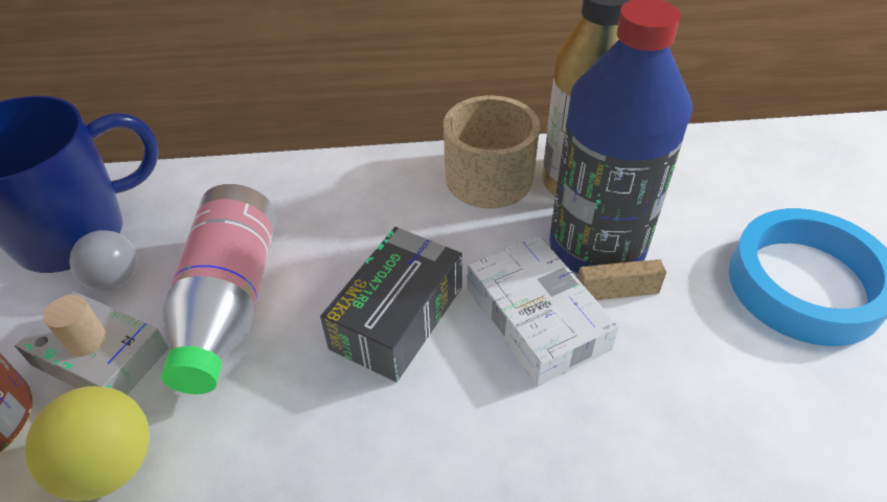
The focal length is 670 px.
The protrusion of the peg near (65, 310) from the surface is 0.029 m.
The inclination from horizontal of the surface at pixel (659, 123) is 58°.
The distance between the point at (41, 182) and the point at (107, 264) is 0.062 m.
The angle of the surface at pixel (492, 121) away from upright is 1°.
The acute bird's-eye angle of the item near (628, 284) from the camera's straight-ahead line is 84°.
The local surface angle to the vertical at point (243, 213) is 58°.
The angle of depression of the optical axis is 48°.
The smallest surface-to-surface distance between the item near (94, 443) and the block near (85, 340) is 0.009 m.
